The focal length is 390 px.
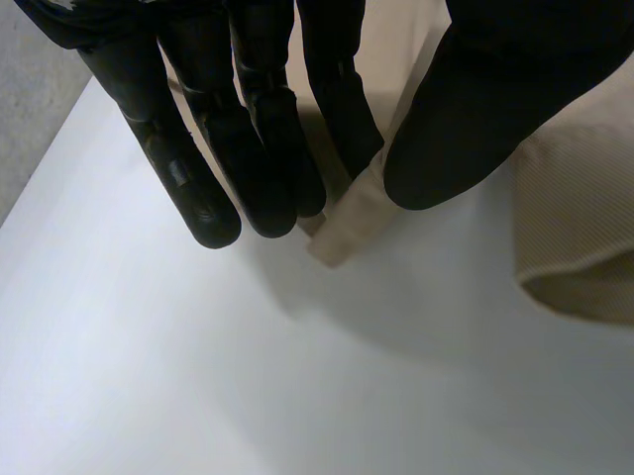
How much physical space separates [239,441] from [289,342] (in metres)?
0.041

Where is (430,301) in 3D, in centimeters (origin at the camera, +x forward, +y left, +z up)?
(12.5, -3.6, -1.9)

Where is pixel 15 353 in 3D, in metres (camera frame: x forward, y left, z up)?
(0.304, 0.239, -0.089)

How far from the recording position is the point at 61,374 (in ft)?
0.804

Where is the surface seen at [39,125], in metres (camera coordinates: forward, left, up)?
(0.491, 0.355, 0.148)

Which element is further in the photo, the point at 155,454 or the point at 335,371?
the point at 155,454

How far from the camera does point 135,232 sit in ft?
0.853

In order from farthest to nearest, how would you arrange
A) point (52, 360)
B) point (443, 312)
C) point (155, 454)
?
point (52, 360) → point (155, 454) → point (443, 312)

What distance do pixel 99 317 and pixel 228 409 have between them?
139 mm

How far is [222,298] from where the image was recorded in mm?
180

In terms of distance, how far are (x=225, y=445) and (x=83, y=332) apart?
15.6 centimetres

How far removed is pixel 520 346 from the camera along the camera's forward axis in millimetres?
107

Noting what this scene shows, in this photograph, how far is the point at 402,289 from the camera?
13.1 centimetres

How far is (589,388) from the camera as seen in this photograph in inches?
3.75

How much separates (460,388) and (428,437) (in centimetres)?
1.6

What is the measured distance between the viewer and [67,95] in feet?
1.654

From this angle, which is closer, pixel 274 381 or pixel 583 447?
pixel 583 447

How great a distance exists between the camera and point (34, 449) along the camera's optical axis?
0.763 feet

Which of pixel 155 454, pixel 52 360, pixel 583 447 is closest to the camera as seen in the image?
pixel 583 447

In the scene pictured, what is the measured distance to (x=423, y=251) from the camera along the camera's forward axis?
0.437 feet

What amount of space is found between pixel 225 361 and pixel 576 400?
0.123m

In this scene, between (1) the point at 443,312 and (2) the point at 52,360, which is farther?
(2) the point at 52,360
